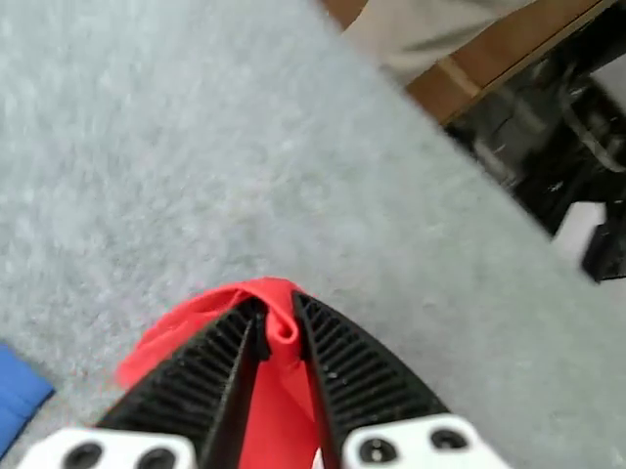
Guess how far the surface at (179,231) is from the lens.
about 27.5 cm
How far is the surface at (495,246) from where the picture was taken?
about 33.0 cm
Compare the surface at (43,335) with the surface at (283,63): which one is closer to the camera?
the surface at (43,335)
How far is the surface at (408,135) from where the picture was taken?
about 33.7 cm
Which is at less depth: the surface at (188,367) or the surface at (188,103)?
the surface at (188,367)
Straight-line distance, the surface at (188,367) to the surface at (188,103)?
about 23.7 cm
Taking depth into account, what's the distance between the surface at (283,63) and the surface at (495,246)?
about 20.6 cm
